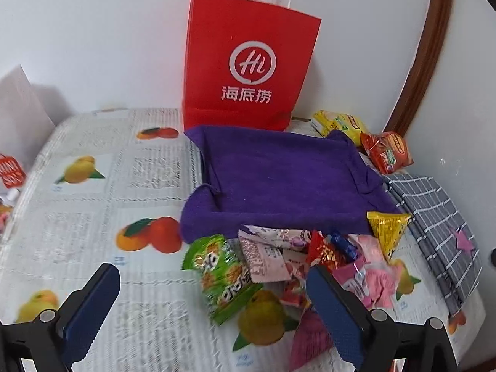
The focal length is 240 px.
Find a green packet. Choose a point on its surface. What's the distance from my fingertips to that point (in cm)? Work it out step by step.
Where the fingertips would meet: pixel (213, 262), depth ≈ 13.1 cm
Green packet: pixel (229, 289), depth ≈ 21.3 cm
Ahead = object depth - fingertip depth = 21.3 - 13.1 = 8.2 cm
Right of the fingertips ≈ 1.5 cm
Down from the fingertips ≈ 4.9 cm
Straight-line distance = sqrt(ahead^2 + right^2 + down^2) = sqrt(8.2^2 + 1.5^2 + 4.9^2) = 9.7 cm
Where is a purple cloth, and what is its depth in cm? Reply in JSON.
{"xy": [263, 178], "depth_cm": 37.1}
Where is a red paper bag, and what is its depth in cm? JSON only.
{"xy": [248, 51], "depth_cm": 33.5}
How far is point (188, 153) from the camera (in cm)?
40.2
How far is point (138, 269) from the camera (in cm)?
24.6
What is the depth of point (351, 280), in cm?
19.2
